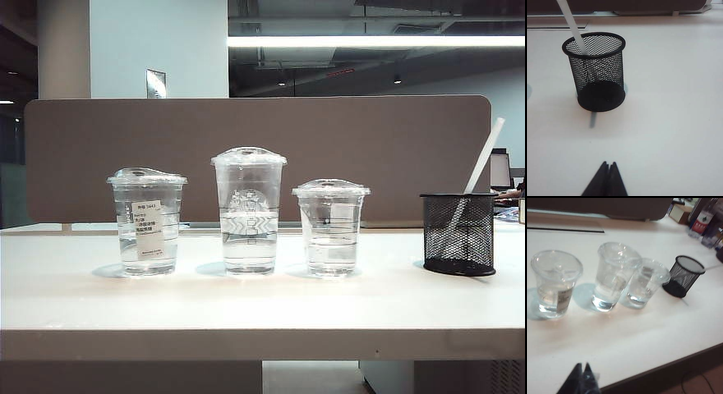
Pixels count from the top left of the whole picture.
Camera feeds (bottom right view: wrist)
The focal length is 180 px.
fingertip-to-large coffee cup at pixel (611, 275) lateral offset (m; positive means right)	0.028
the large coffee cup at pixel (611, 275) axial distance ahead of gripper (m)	0.290
